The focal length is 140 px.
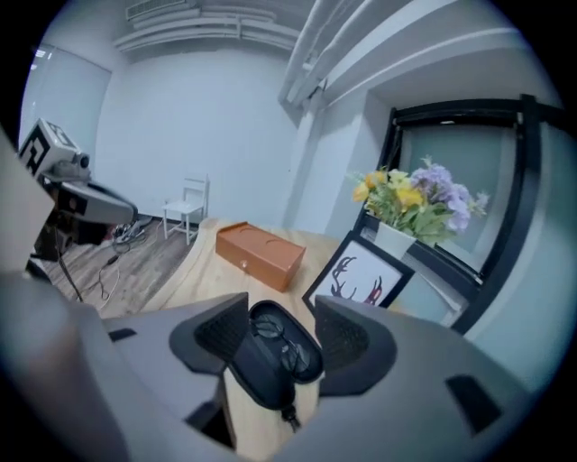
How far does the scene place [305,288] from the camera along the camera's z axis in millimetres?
366

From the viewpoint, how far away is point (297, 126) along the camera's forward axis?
4.960ft

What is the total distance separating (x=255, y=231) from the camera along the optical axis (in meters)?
0.464

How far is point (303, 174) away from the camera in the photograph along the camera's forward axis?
1489 millimetres

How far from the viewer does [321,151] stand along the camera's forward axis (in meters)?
1.279

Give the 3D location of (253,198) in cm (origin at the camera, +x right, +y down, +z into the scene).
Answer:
(-40.8, -44.7, 181.4)

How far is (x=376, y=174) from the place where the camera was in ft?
0.739

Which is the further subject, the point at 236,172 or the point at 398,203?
the point at 236,172

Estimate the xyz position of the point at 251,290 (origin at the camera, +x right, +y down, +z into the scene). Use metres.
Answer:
(-0.080, 0.147, 0.315)

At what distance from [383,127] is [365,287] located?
45.99 inches

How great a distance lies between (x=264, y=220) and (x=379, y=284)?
6.012 ft

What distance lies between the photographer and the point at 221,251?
390mm

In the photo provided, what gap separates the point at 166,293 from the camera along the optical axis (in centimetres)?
22.7

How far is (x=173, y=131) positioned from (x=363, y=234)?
2553 millimetres

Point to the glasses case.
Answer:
[262, 374]

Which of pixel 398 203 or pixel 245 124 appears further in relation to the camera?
pixel 245 124

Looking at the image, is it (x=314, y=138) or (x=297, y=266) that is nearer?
(x=297, y=266)

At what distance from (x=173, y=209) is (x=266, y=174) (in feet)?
4.031
